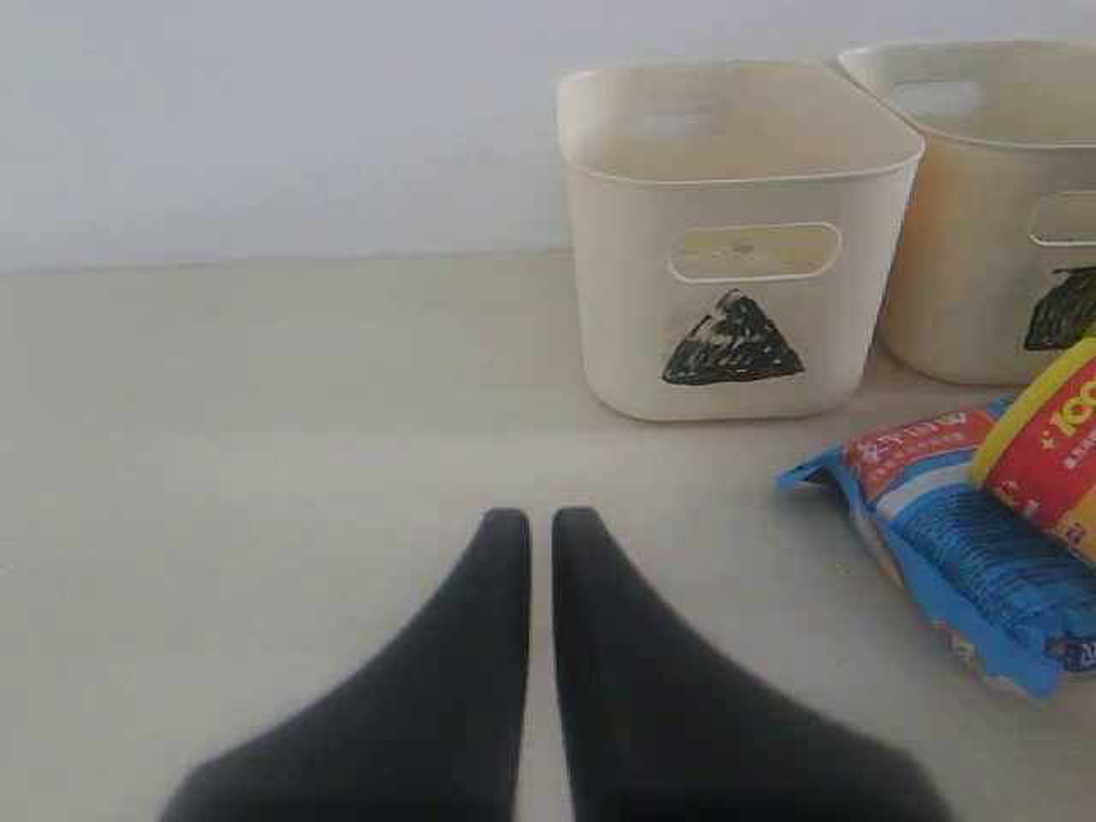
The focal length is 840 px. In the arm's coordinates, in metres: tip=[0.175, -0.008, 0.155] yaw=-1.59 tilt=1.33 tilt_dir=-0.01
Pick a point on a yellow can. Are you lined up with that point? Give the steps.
Yellow can: at (1054, 446)
Where the gripper would land if lowered vertically: below the picture
Gap right in the picture ~ 0.167 m
Gap up in the picture ~ 0.142 m
Picture right, in the arm's axes = (cos(yaw), sin(yaw)) = (cos(-1.59), sin(-1.59)) = (-0.019, -1.000)
Picture up, in the arm's axes = (-sin(yaw), cos(yaw)) = (1.000, -0.019)
Move = gap right * picture right + gap up * picture up = 0.167 * (-0.019, -1.000) + 0.142 * (1.000, -0.019) = (0.139, -0.170) m
Goal = tip + move = (0.175, -0.008) + (0.139, -0.170) = (0.314, -0.178) m
Length of the move = sqrt(0.139**2 + (-0.170)**2) = 0.220 m
Lined up (within 0.02 m)? 0.220 >= 0.02, so no
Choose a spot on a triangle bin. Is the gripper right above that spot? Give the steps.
Triangle bin: at (737, 257)
Where the gripper would land if lowered vertically: below the picture
Gap right in the picture ~ 0.108 m
Gap up in the picture ~ 0.363 m
Picture right, in the arm's axes = (cos(yaw), sin(yaw)) = (cos(-1.59), sin(-1.59)) = (-0.019, -1.000)
Picture up, in the arm's axes = (-sin(yaw), cos(yaw)) = (1.000, -0.019)
Move = gap right * picture right + gap up * picture up = 0.108 * (-0.019, -1.000) + 0.363 * (1.000, -0.019) = (0.361, -0.115) m
Goal = tip + move = (0.175, -0.008) + (0.361, -0.115) = (0.536, -0.123) m
Length of the move = sqrt(0.361**2 + (-0.115)**2) = 0.379 m
Lined up (within 0.02 m)? 0.379 >= 0.02, so no
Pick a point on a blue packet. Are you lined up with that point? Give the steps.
Blue packet: at (959, 548)
Where the gripper would land if lowered vertically: below the picture
Gap right in the picture ~ 0.147 m
Gap up in the picture ~ 0.140 m
Picture right, in the arm's axes = (cos(yaw), sin(yaw)) = (cos(-1.59), sin(-1.59)) = (-0.019, -1.000)
Picture up, in the arm's axes = (-sin(yaw), cos(yaw)) = (1.000, -0.019)
Move = gap right * picture right + gap up * picture up = 0.147 * (-0.019, -1.000) + 0.140 * (1.000, -0.019) = (0.137, -0.150) m
Goal = tip + move = (0.175, -0.008) + (0.137, -0.150) = (0.312, -0.158) m
Length of the move = sqrt(0.137**2 + (-0.150)**2) = 0.203 m
Lined up (within 0.02 m)? 0.203 >= 0.02, so no
